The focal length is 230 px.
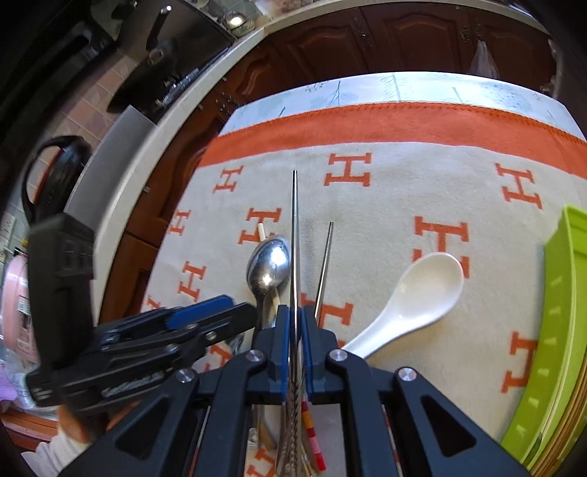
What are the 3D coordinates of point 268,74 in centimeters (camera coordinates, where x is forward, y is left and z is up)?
(58.6, 8.9, 61.2)

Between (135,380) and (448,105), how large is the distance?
1.172 ft

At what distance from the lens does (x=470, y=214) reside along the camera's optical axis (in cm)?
13.6

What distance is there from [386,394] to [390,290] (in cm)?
9.8

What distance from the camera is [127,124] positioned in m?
0.313

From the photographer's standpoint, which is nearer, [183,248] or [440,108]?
[440,108]

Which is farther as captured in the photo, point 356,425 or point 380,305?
point 380,305

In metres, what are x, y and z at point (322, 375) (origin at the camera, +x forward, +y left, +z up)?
(0.073, -0.010, -0.045)

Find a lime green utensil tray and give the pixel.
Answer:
(554, 330)

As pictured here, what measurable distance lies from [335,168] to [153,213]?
36.6cm

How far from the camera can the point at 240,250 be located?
0.234m

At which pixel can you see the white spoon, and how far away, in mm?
(415,301), 136 mm

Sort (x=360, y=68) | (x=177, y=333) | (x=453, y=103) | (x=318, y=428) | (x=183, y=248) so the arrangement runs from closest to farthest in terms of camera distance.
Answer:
(x=177, y=333)
(x=318, y=428)
(x=453, y=103)
(x=183, y=248)
(x=360, y=68)

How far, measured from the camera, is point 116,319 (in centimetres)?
32.7

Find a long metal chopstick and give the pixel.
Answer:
[294,228]

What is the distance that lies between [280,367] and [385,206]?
0.499 ft

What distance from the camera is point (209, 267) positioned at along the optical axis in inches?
9.78

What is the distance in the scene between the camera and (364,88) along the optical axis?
250 mm

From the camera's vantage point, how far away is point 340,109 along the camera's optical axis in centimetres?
24.6

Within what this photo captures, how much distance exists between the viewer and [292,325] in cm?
11.4
